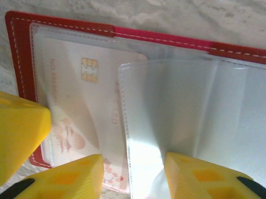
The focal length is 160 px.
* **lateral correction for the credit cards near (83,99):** Left by 2.9 cm
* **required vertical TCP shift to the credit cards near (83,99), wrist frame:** Up by 3.4 cm
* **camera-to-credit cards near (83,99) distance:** 9.0 cm
